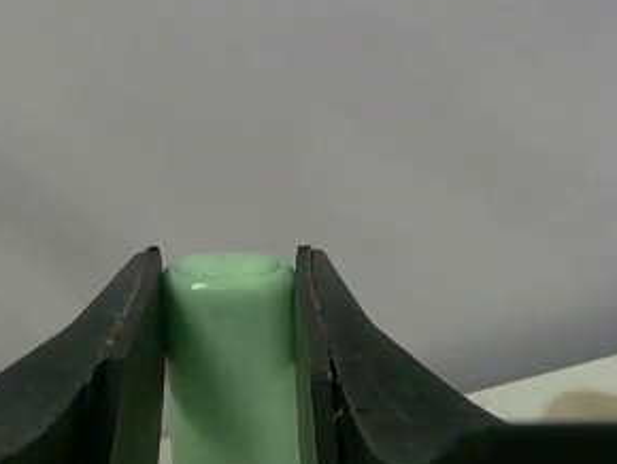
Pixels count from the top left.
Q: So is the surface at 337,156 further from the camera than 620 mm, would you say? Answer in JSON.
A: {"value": false}
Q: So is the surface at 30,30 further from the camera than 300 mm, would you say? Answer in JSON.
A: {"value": true}
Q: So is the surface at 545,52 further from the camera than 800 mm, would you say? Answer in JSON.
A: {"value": false}
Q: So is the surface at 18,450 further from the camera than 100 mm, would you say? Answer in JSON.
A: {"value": false}
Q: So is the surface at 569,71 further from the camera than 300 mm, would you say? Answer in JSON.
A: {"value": true}
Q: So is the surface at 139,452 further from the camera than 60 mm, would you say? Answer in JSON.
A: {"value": true}
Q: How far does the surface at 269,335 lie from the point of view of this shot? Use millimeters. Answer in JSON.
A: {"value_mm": 139}
